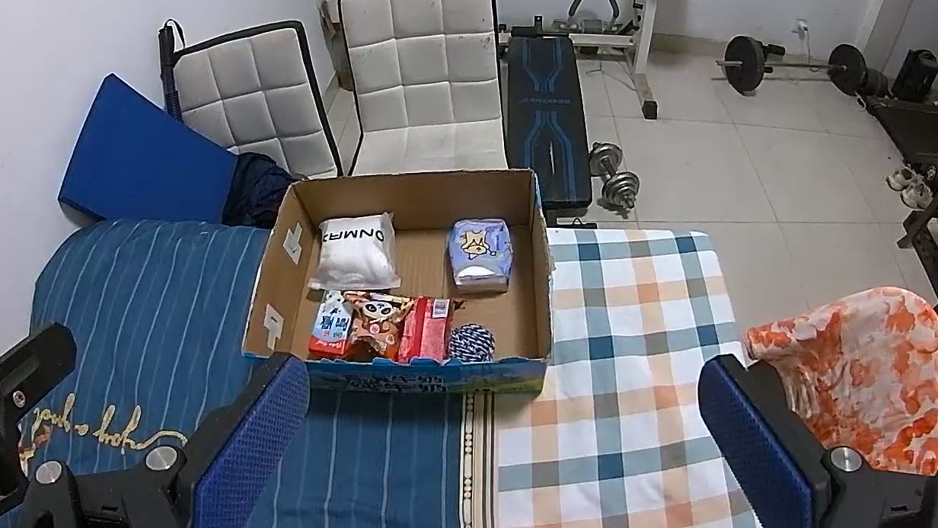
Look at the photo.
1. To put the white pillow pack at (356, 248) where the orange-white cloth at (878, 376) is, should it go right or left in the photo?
right
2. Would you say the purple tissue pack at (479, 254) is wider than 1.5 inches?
yes
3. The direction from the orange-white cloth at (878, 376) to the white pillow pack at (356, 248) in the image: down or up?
up
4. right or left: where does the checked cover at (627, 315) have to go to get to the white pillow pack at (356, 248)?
left
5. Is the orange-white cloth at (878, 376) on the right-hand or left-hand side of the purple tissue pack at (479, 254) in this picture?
right
